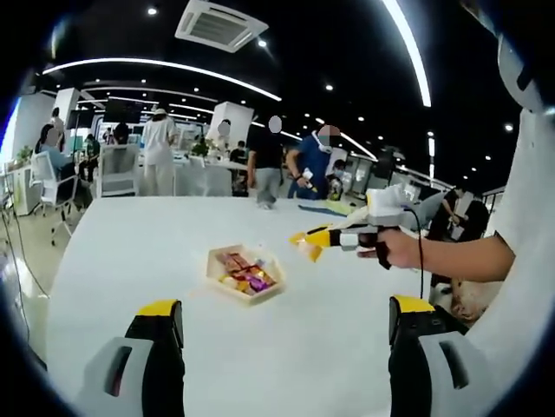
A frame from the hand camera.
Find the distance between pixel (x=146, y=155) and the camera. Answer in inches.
Approximately 65.4 in.
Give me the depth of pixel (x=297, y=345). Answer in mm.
It's 289 mm away.
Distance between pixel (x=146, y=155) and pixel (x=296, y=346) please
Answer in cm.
Estimated: 233.6 cm.
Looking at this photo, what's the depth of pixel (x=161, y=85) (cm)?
342.4 cm.
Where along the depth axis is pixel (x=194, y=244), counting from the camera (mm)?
Looks like 533 mm.
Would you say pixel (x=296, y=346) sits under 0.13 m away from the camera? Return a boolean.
False
